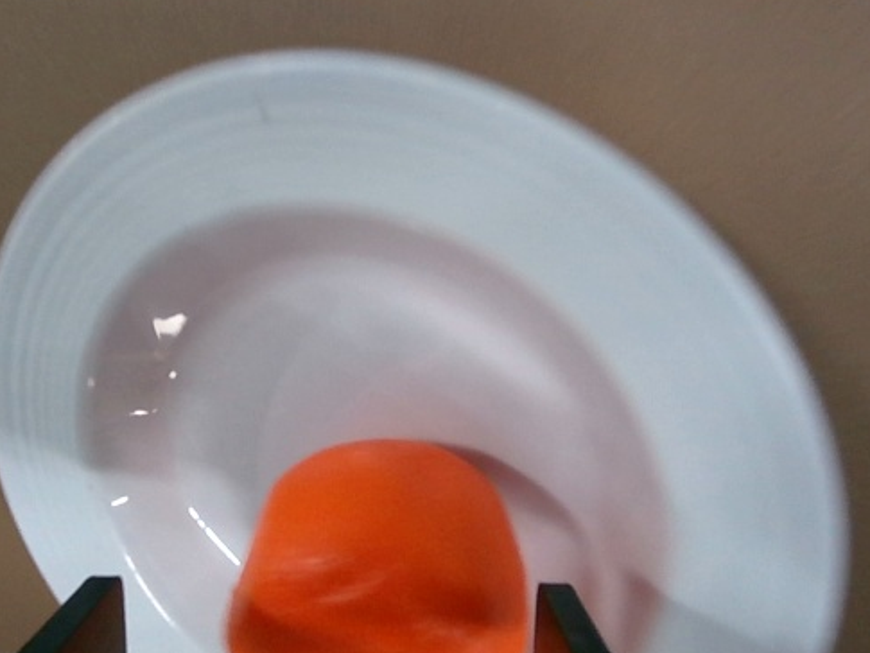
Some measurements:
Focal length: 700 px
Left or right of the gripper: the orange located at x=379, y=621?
right
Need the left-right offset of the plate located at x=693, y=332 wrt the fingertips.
right: 7.0 centimetres
